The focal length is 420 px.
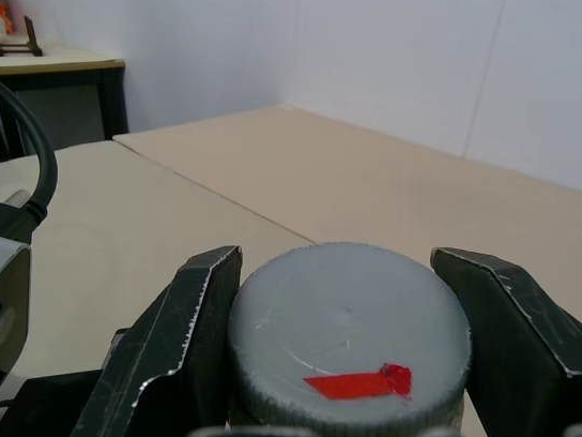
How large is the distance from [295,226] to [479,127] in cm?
38.0

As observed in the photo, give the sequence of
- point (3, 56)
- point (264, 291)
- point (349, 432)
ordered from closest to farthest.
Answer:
point (349, 432) < point (264, 291) < point (3, 56)

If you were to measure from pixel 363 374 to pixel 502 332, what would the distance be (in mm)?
24

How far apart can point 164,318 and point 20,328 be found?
0.07 metres

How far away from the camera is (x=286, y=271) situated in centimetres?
8.8

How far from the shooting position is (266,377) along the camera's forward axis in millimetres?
67

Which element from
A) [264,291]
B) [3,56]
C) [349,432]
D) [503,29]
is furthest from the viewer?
[3,56]

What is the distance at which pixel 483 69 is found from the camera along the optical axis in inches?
24.05

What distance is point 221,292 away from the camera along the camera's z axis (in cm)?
7.8

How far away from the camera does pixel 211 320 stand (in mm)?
70

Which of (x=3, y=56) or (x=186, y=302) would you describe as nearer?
(x=186, y=302)

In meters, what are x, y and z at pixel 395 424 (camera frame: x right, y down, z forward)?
(0.015, 0.030, 0.061)

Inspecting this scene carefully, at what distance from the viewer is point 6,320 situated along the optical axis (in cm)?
10.4

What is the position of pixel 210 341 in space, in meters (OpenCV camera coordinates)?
(-0.013, 0.020, 0.068)

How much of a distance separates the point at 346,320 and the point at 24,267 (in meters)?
0.08

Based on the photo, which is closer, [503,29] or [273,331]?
[273,331]

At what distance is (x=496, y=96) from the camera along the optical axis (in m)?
0.61

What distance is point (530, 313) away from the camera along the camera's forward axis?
6.3 cm

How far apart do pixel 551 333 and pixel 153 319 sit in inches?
2.35

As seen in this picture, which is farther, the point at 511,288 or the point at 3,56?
the point at 3,56

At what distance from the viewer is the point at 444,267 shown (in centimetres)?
9.3

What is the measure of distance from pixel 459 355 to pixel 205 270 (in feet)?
0.15

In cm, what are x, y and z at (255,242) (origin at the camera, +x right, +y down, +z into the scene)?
(-3.4, 2.3, 40.7)
